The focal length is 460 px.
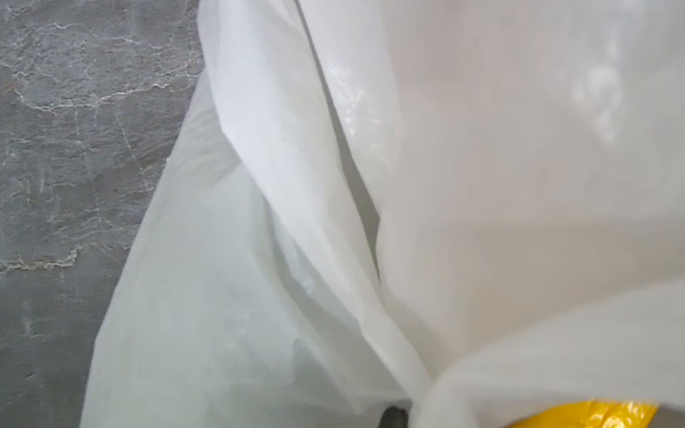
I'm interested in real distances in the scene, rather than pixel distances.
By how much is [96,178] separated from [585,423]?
179 mm

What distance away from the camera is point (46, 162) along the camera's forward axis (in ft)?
0.632

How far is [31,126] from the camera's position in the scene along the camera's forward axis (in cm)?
19.6

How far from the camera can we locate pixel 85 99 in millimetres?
192

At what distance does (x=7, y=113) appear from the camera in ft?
0.654

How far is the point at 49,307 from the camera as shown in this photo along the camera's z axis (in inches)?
7.27

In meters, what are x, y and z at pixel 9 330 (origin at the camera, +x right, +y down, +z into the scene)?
(-0.115, 0.038, 0.187)

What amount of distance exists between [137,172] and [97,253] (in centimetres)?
3.0

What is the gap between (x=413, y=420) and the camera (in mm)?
89

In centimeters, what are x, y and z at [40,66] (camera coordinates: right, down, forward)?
(-11.6, -5.5, 19.9)

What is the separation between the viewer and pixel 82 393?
0.583 feet

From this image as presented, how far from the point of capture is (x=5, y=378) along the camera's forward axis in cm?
18.5

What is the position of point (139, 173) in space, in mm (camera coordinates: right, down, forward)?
(-73, -15, 183)

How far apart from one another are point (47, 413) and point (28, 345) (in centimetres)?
2.3

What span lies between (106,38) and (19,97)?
40 mm

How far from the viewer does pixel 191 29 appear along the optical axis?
0.186 meters
